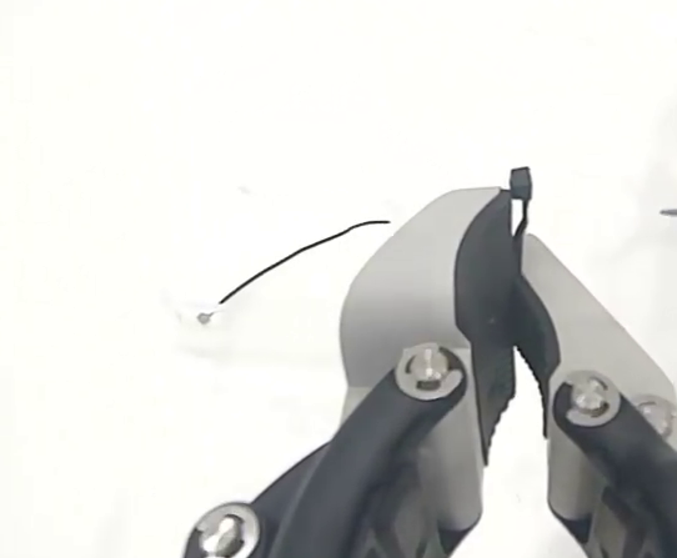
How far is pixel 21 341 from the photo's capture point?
0.923 feet

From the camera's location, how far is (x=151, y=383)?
27.2 cm

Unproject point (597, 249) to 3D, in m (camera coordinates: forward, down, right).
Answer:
(0.306, -0.016, 0.139)

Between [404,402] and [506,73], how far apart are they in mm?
336

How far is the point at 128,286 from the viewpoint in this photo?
0.965 ft

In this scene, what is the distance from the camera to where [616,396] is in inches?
3.24

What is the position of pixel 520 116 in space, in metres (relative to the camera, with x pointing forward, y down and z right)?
(0.354, -0.101, 0.110)

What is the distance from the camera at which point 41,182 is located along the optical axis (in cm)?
32.1

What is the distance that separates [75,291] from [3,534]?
0.318 feet

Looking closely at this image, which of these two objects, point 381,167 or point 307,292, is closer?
point 307,292

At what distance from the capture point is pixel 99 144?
33.4cm

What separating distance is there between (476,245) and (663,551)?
0.063m

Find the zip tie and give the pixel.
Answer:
[520,184]

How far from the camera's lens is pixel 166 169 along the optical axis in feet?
1.072

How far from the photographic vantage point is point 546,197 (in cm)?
32.2

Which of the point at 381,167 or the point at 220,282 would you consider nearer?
the point at 220,282

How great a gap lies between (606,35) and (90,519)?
415mm

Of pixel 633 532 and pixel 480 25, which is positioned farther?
pixel 480 25
